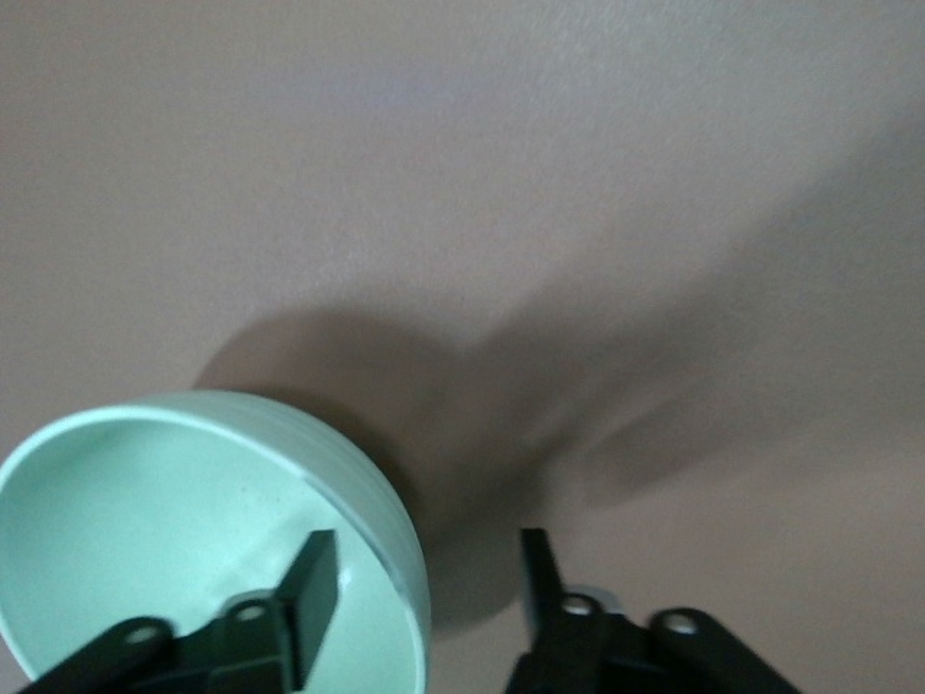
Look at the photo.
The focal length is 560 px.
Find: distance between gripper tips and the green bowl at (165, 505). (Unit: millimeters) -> 89 mm
